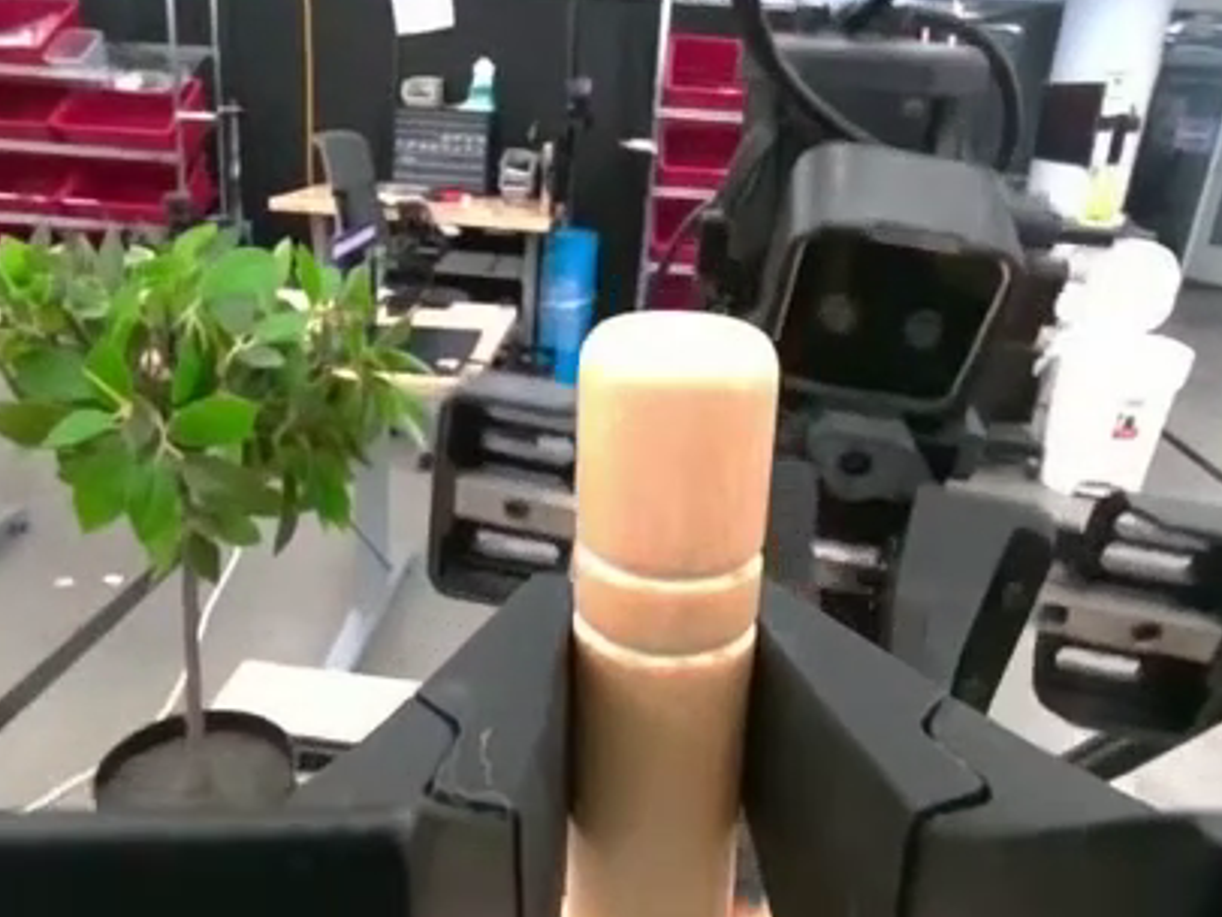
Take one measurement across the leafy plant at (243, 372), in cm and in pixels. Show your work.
Physical span ≈ 20.6 cm
Edges: (72, 506), (367, 276)
Apparent span = √((367 − 72)² + (506 − 276)²) = 374 px
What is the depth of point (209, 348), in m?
0.48
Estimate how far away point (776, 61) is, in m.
0.25
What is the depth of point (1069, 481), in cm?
372.5
